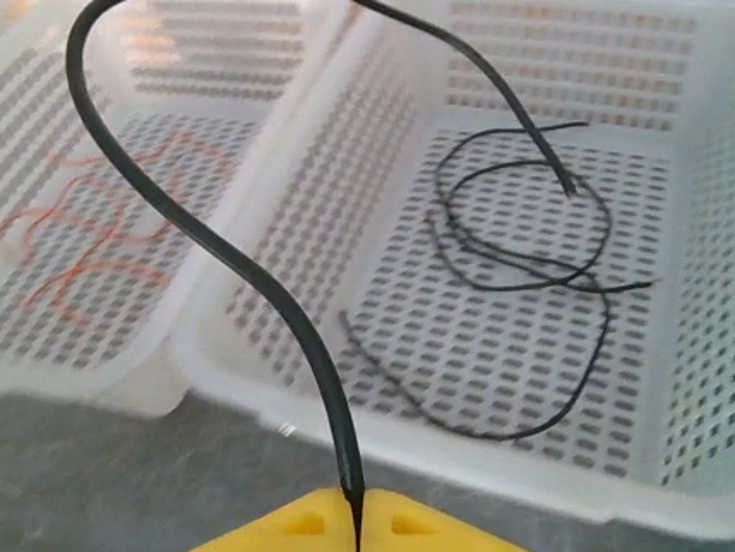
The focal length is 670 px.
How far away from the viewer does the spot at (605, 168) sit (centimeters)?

The spot at (605, 168) is at a depth of 47.3 cm.

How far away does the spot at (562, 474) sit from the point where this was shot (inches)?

Looking through the camera, the spot at (562, 474) is about 9.7 in away.

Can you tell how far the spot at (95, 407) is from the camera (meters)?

The distance from the camera to the spot at (95, 407) is 0.413 m.

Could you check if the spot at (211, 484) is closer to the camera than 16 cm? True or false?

false

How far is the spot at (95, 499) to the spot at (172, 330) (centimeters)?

Measured in 3D, the distance from the spot at (95, 499) to the spot at (172, 330) is 13.9 cm.

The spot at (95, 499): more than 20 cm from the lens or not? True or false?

true

